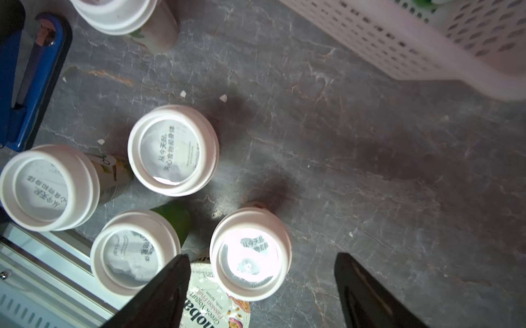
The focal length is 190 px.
How much left-right adjustment before the fingers are lined up with the small cup at (251,243) in cm? Just the number. Positive means left. +0.8
What forward distance along the approach axis separates the fingertips from the small cup at (251,243) in cm? Just the number. 4.8
